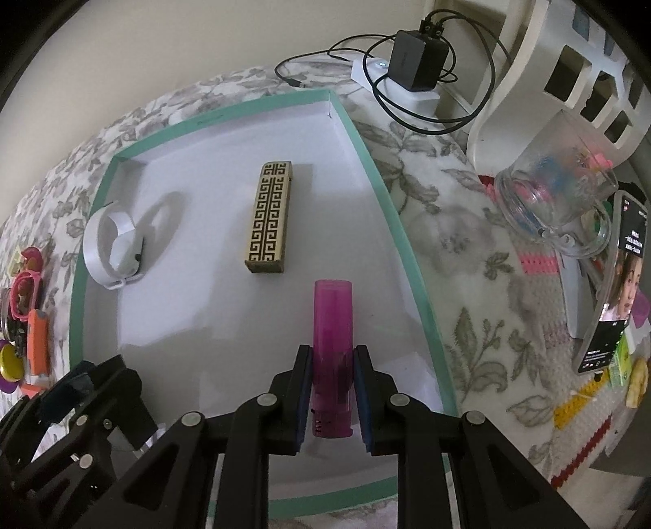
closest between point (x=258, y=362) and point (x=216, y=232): Point (x=258, y=362).
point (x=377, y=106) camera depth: 8.5 inches.
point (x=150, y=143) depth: 6.7 inches.
